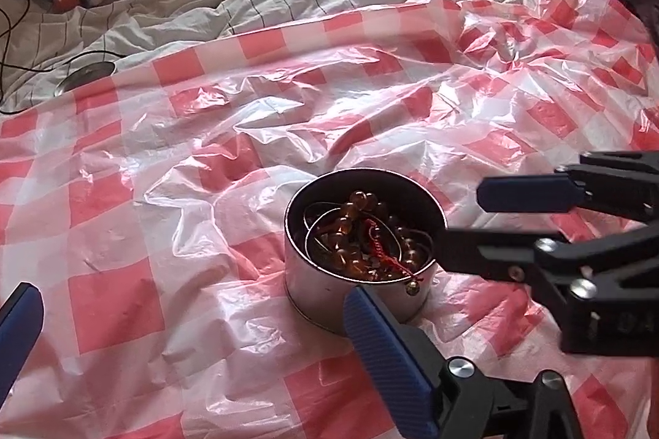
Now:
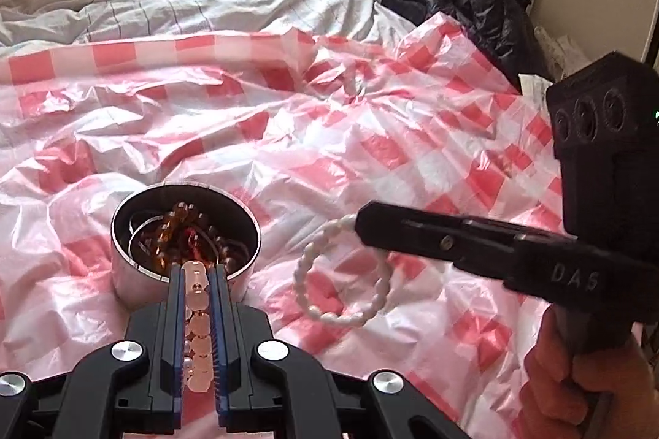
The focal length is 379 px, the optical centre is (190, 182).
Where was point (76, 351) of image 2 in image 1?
[244, 363]
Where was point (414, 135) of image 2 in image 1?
[576, 98]
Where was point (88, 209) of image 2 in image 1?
[256, 205]
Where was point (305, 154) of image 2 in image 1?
[476, 128]
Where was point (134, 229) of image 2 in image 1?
[309, 223]
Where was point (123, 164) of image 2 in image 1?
[289, 154]
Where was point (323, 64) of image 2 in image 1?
[473, 31]
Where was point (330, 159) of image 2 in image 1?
[501, 132]
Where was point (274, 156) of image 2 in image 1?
[445, 132]
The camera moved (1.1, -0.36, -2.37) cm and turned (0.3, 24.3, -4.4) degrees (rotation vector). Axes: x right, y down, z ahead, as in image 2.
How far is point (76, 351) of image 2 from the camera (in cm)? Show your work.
Match in image 1: (244, 363)
Lens distortion: too large to triangulate
Estimated depth ≈ 20.2 cm
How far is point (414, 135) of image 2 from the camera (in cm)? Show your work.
Match in image 1: (576, 98)
Lens distortion: too large to triangulate
Estimated depth ≈ 43.6 cm
